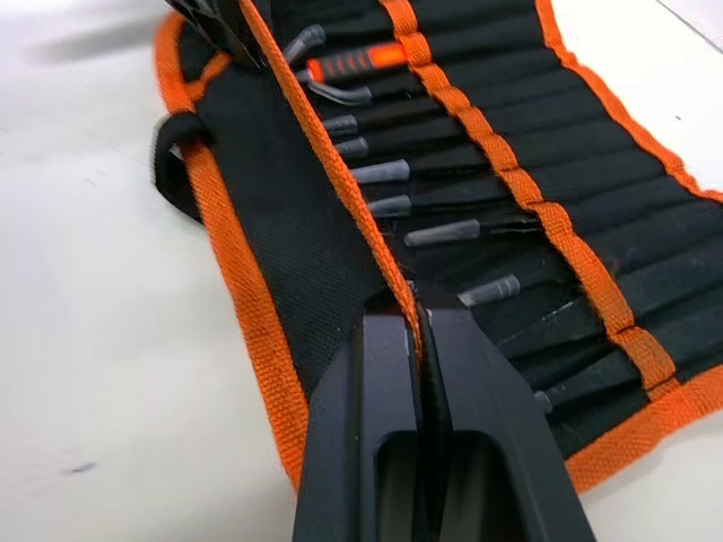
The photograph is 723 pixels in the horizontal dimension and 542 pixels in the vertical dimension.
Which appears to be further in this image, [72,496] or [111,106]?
[111,106]

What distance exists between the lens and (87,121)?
15.4cm

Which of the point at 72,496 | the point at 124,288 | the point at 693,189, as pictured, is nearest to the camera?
the point at 72,496

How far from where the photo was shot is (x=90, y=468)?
10.0cm

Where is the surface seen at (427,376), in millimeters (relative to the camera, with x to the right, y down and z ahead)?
(10, 16, 68)

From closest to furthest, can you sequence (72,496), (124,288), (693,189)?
(72,496)
(124,288)
(693,189)

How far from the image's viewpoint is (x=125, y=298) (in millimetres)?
120

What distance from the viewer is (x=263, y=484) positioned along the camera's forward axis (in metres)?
0.100

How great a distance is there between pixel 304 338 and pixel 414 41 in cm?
13.5

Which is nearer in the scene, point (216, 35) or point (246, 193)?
point (246, 193)

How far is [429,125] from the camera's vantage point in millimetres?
163

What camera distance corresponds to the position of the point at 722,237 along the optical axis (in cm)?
13.6

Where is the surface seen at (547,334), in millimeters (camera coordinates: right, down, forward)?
(49, 17, 116)

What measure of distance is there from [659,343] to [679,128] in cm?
11.3

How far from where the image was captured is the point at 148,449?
4.04 inches

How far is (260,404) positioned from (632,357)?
0.095 m

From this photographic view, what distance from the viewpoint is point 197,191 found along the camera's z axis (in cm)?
13.7

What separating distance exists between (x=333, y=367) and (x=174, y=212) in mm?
91

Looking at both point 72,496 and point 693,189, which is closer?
point 72,496

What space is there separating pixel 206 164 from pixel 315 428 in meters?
0.109

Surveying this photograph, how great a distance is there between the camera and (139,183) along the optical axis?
0.141m

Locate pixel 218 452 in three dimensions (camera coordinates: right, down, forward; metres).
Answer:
(-0.033, 0.043, 0.102)
